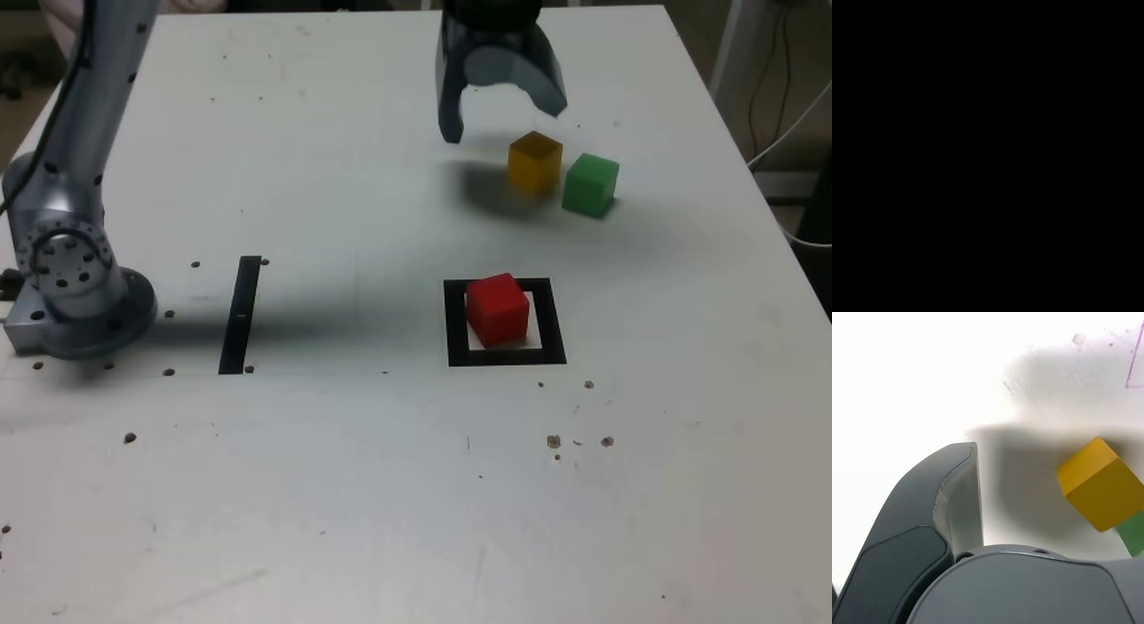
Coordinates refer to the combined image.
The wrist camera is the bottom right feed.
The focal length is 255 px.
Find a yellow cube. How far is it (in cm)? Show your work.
Location: (1103, 485)
Edges: (1073, 456), (1127, 517)
Apparent size = √((1127 − 1073)² + (517 − 456)²) = 81 px
Physical size ≈ 5.3 cm
Depth = focal length × physical size / apparent size = 255 × 5.3 / 81 = 16.7 cm
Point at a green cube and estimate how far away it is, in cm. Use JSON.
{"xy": [1139, 530], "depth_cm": 18.4}
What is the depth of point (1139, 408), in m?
0.169
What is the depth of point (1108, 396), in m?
0.168
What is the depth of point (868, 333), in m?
0.173
